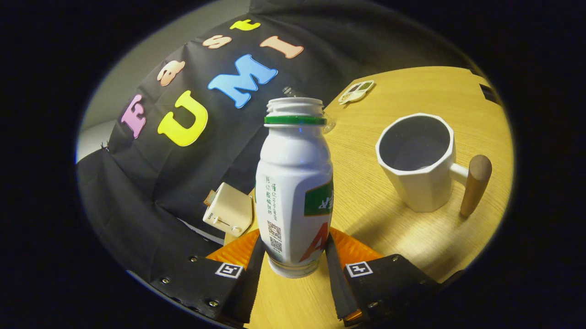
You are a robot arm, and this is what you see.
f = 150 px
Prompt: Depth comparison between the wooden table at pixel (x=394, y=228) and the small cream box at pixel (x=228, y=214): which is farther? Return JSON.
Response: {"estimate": "small cream box"}

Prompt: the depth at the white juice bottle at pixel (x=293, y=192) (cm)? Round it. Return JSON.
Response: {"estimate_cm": 8}

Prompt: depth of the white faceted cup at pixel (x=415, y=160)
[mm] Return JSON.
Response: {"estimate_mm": 166}

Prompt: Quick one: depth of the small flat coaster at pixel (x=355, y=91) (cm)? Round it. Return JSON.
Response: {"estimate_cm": 55}

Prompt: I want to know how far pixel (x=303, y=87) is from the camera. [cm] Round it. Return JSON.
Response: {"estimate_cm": 73}

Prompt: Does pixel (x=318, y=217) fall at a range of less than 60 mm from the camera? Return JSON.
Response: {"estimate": false}

